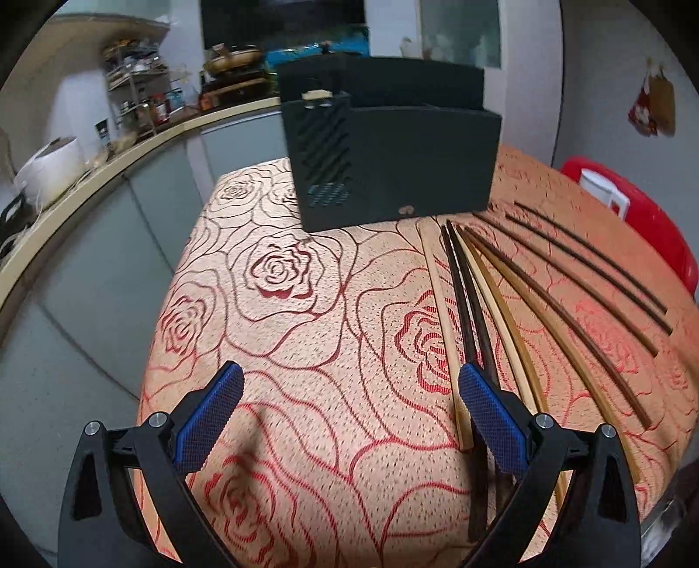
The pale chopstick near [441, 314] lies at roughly 7 in from the camera.
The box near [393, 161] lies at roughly 8 in from the camera.
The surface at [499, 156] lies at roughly 17 in from the camera.
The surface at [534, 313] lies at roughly 6 in from the camera.
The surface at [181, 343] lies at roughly 7 in from the camera.
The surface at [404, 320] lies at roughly 7 in from the camera.
